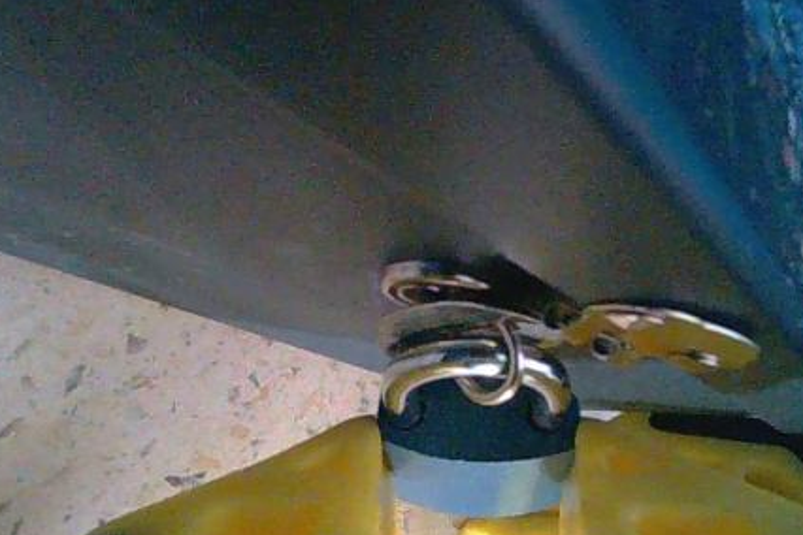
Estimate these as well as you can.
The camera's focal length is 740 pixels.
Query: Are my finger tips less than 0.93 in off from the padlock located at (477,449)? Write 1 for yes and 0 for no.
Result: 1
